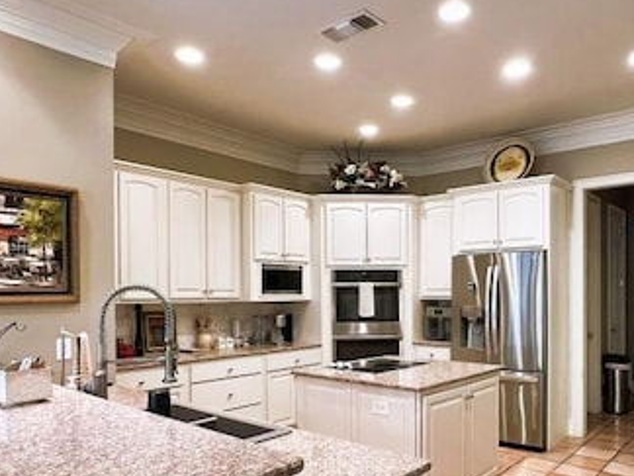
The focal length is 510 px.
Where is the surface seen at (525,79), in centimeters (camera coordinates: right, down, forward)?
(157, -115, 383)

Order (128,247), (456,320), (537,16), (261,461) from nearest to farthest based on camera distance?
(261,461), (537,16), (128,247), (456,320)

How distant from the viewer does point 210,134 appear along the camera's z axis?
5.10 meters

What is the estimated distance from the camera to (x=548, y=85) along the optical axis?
3919mm

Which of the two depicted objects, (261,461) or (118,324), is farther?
(118,324)

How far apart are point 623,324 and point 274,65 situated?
217 inches

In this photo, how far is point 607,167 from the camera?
4.59 metres

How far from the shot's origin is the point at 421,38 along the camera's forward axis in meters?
3.29

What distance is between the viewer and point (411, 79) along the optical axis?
391 centimetres

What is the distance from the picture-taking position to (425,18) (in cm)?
306

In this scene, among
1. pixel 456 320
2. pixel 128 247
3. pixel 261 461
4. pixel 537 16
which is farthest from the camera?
pixel 456 320

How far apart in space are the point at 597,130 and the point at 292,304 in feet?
11.4

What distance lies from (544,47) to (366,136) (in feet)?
7.51

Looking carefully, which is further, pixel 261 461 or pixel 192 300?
pixel 192 300

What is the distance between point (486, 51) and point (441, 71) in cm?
40

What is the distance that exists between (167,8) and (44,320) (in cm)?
185

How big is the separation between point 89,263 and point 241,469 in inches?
99.2

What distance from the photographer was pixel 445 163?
587cm

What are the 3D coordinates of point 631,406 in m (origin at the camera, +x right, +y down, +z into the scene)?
(3.74, 2.00, 5.53)

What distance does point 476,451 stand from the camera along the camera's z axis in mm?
3188

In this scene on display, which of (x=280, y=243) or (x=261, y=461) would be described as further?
(x=280, y=243)

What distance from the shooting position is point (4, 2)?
298cm

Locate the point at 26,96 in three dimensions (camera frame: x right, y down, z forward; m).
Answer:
(-1.54, -0.73, 3.05)
